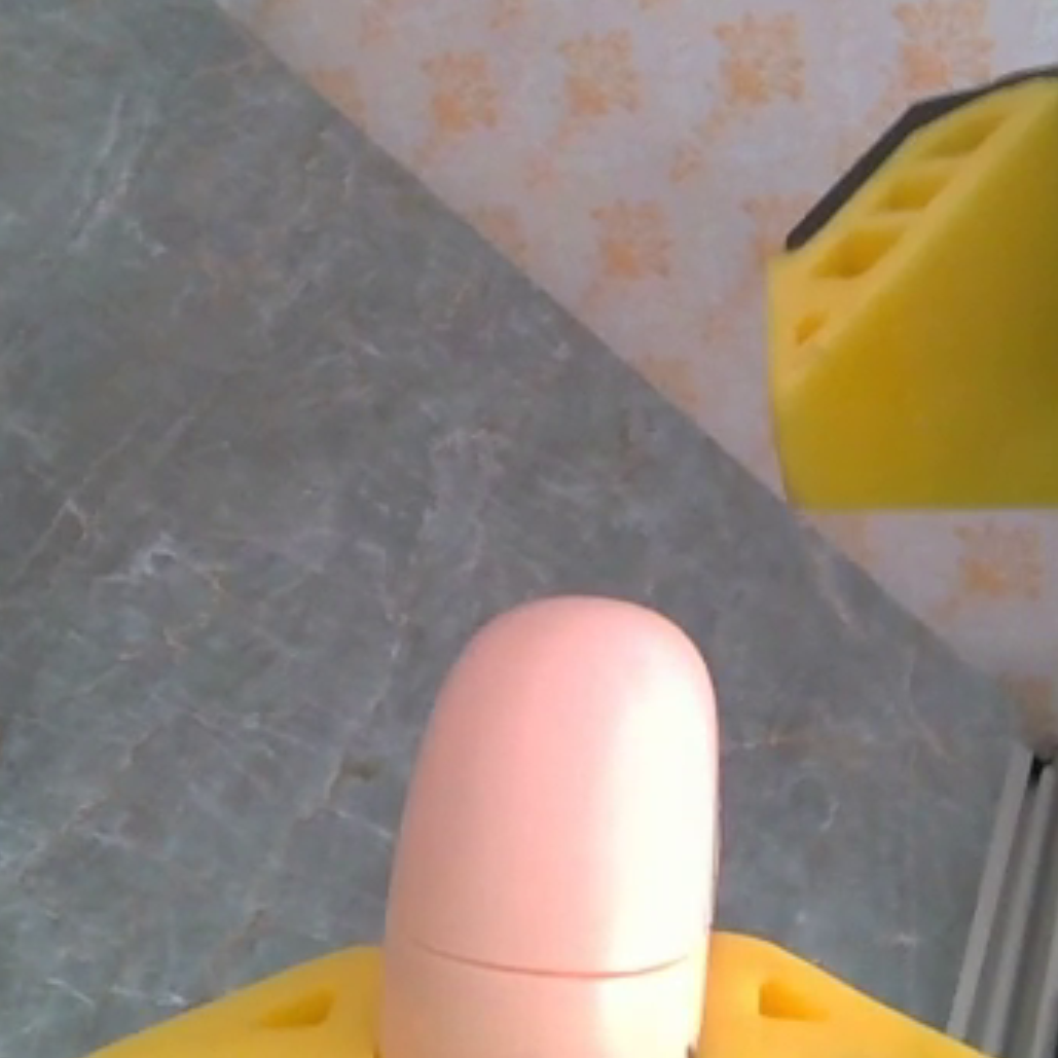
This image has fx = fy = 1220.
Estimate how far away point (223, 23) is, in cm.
70.7
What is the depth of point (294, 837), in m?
0.368
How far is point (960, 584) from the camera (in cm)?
71.1
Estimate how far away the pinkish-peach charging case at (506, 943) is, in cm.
7.3
